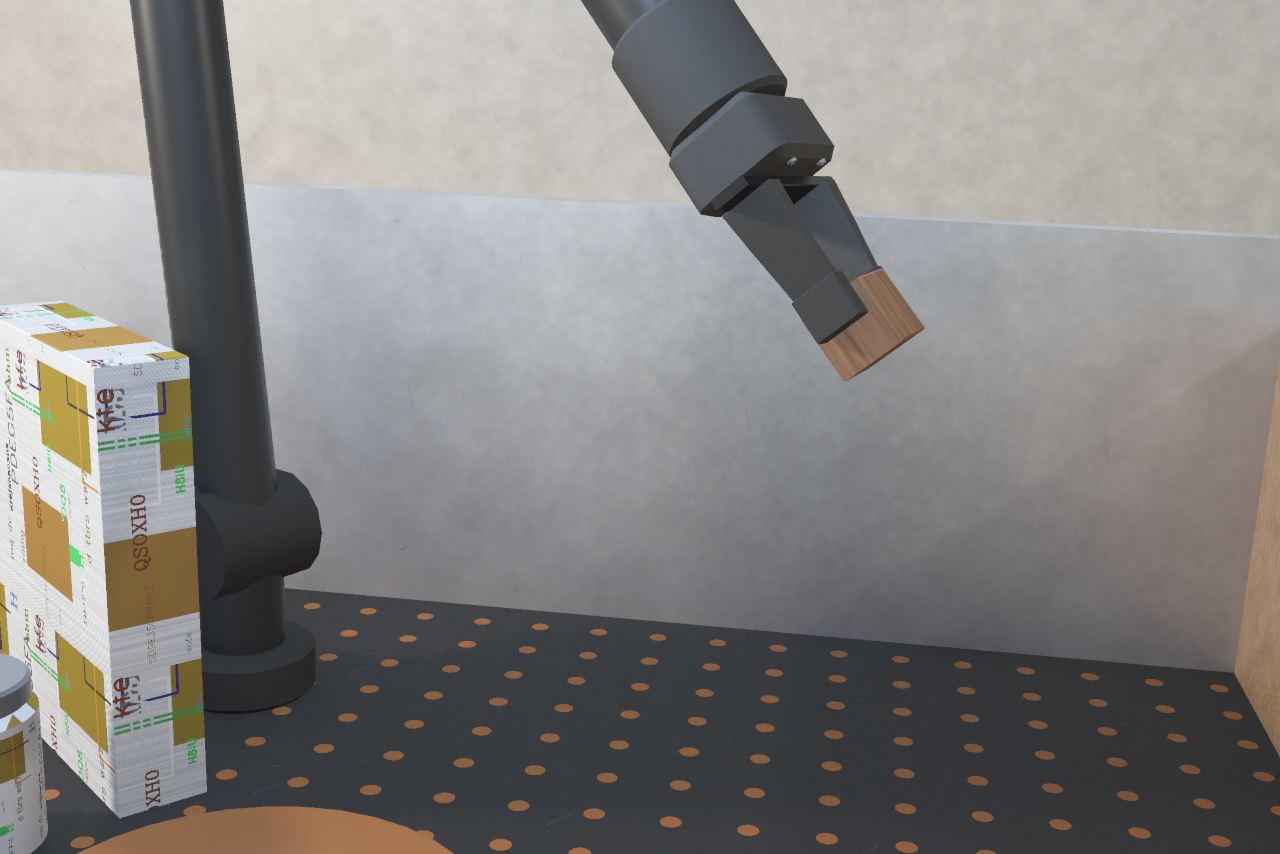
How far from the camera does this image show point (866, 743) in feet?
3.388

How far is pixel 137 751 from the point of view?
901 millimetres

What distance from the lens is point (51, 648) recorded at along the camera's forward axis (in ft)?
3.139

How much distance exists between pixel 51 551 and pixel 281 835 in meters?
0.229

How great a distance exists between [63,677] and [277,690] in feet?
0.487

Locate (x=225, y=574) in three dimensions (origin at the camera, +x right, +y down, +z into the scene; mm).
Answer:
(-270, 96, 1008)

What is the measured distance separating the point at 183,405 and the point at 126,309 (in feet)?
1.295

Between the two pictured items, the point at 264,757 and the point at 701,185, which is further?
the point at 264,757

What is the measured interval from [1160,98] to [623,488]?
6.897 ft

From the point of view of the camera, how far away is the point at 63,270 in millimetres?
1228

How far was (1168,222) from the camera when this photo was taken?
2.990m

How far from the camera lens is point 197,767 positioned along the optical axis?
929mm

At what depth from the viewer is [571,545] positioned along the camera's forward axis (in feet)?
4.009

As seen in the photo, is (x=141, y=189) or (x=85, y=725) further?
(x=141, y=189)

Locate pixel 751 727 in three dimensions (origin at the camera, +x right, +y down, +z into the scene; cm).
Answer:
(7.6, 20.4, 105.0)

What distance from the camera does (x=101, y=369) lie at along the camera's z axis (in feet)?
2.746

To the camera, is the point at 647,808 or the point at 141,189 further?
the point at 141,189
